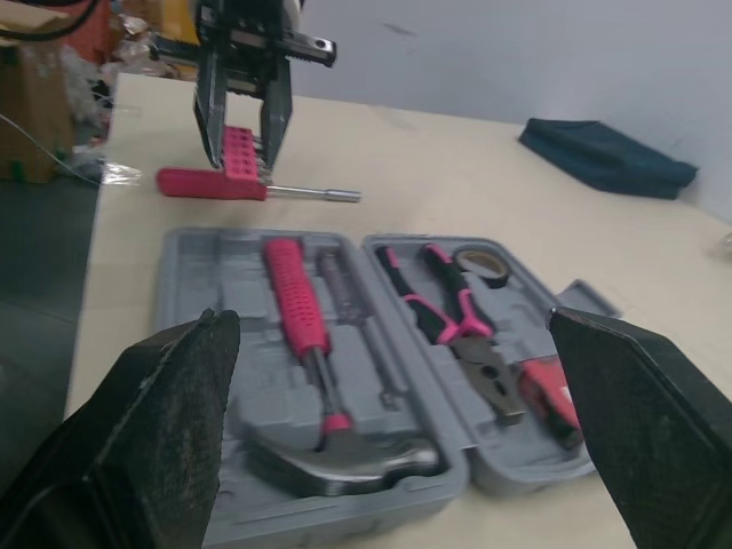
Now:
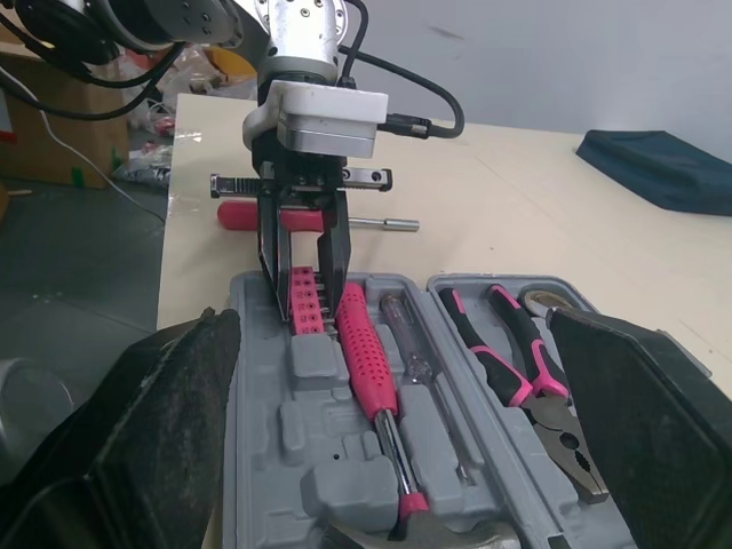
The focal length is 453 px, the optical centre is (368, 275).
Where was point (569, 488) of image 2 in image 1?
[486, 411]
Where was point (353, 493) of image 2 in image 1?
[278, 415]
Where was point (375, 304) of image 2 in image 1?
[311, 261]
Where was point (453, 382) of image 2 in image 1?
[383, 324]
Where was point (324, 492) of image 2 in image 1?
[247, 413]
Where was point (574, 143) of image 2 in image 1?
[516, 132]
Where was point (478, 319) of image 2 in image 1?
[410, 272]
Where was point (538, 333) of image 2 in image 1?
[466, 284]
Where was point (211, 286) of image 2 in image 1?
[145, 244]
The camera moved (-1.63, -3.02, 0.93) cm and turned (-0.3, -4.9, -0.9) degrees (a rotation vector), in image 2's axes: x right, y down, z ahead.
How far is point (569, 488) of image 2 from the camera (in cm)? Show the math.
Match in image 1: (486, 411)
Lens distortion: small
Corrected for the turn = (486, 411) rotated by (0.3, 4.9, 0.9) degrees = (526, 414)
Shift in y = 414 - 488 = -74 px
Pixels from centre = 414 - 275 = 139 px
Depth = (focal length * move down - pixels from centre * move ahead) / shift = (453 * (-3.02) - 139 * 0.93) / (-74) = (-1368.06 - 129.27) / (-74) = -1497.33 / (-74) = 20.2 cm
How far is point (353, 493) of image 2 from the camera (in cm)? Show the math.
Match in image 1: (278, 415)
Lens distortion: small
Corrected for the turn = (278, 415) rotated by (0.3, 4.9, 0.9) degrees = (316, 409)
Shift in y = 409 - 493 = -84 px
Pixels from centre = 409 - 275 = 134 px
Depth = (focal length * move down - pixels from centre * move ahead) / shift = (453 * (-3.02) - 134 * 0.93) / (-84) = (-1368.06 - 124.62) / (-84) = -1492.68 / (-84) = 17.8 cm
